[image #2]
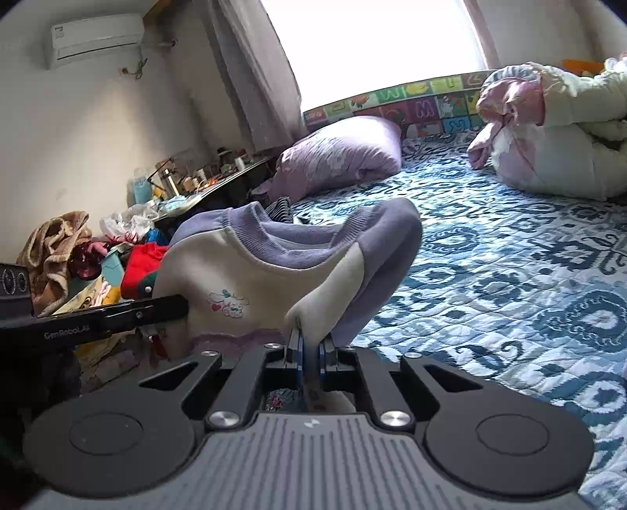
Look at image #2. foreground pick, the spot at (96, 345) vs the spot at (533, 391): The spot at (533, 391).
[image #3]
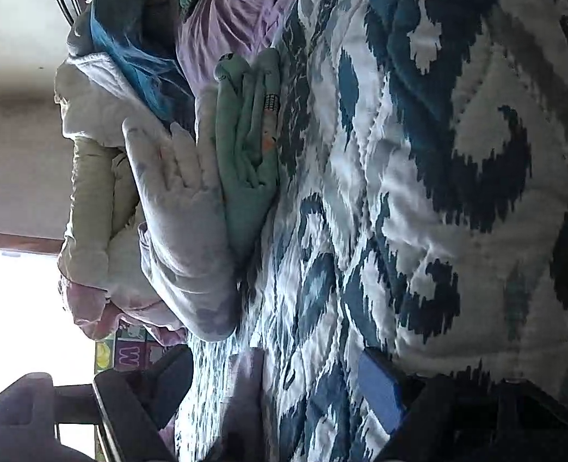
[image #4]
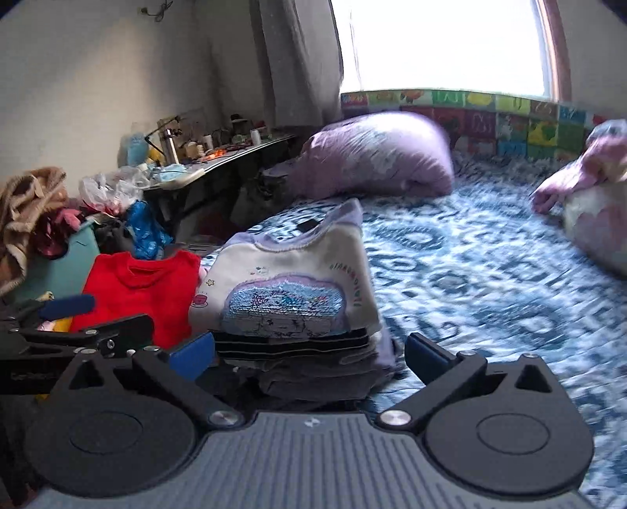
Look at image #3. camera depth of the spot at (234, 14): 417 millimeters.
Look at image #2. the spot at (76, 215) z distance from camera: 1168 millimeters.
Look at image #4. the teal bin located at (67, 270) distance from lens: 793 millimeters.
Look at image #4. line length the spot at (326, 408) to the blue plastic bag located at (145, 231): 1118 millimeters.
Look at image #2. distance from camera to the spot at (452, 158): 1231 millimeters.
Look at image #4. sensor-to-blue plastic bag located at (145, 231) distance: 1135 millimeters.
